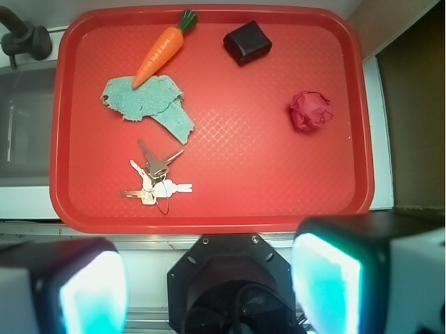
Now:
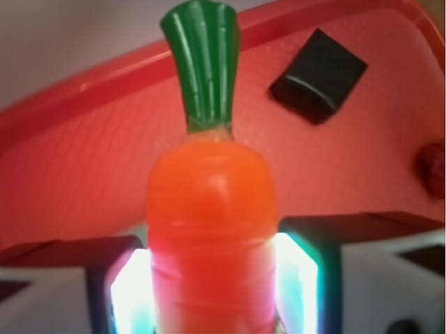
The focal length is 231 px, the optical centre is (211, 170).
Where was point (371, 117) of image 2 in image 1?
[273, 76]
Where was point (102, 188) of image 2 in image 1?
[129, 57]
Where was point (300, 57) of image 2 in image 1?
[240, 30]
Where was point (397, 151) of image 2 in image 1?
[281, 98]
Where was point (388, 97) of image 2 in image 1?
[289, 70]
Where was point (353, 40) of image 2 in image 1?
[282, 37]
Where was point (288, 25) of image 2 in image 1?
[247, 17]
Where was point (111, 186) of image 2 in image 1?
[133, 58]
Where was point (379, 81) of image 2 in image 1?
[287, 61]
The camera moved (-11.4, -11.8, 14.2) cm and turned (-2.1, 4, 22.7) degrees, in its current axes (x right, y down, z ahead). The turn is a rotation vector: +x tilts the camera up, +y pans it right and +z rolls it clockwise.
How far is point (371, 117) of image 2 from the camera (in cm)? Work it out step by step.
In image 1: (273, 76)
Lens distortion: too large to triangulate
Depth by eye ≈ 16.5 cm
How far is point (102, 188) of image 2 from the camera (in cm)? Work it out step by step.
In image 1: (129, 57)
Lens distortion: small
Without the rotation = (129, 57) rotated by (2.1, -4, -22.7) degrees = (68, 88)
Disparity in y = 88 - 188 = -100 px
Pixels from centre = 88 - 170 = -82 px
Depth = (focal length × move down - pixels from centre × move ahead) / disparity = (231 × (-11.8) - (-82) × 14.2) / (-100) = (-2725.8 - (-1164.4)) / (-100) = -1561.4 / (-100) = 15.6 cm
